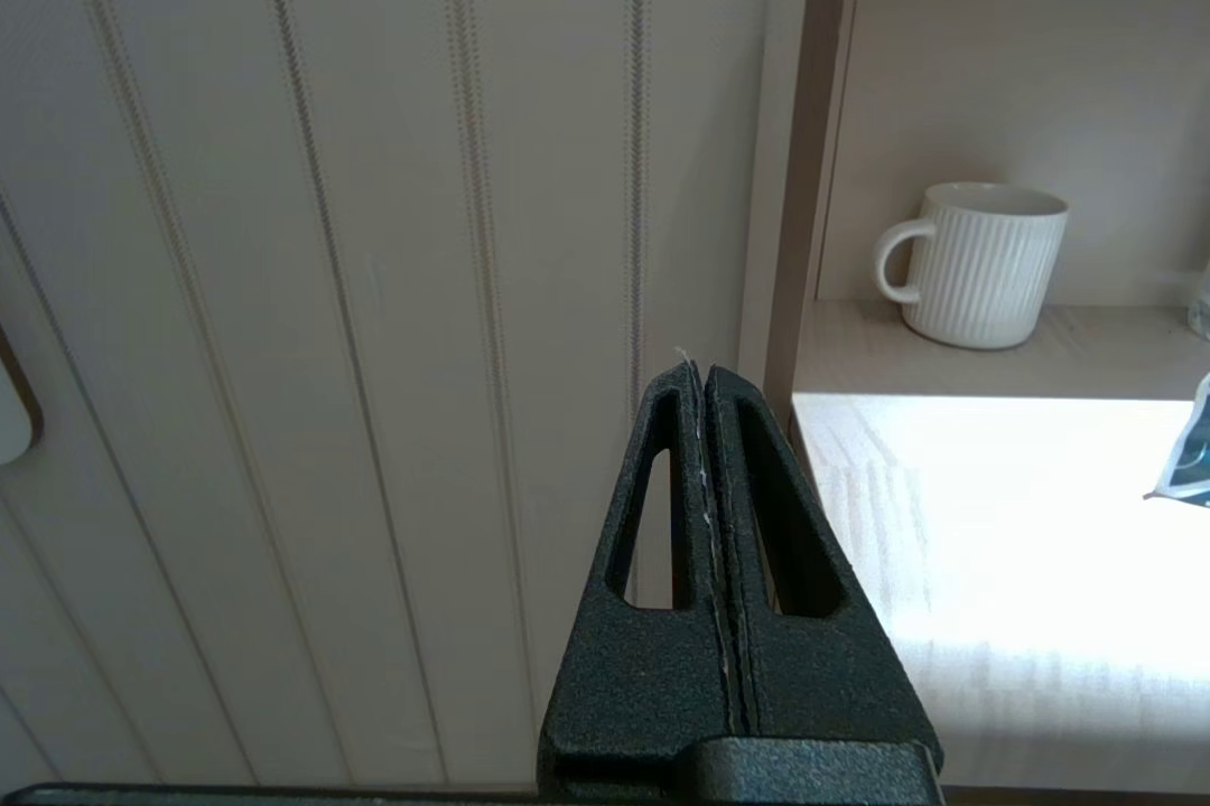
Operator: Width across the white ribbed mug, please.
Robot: 4.1 in
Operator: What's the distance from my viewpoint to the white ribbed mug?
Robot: 16.9 in
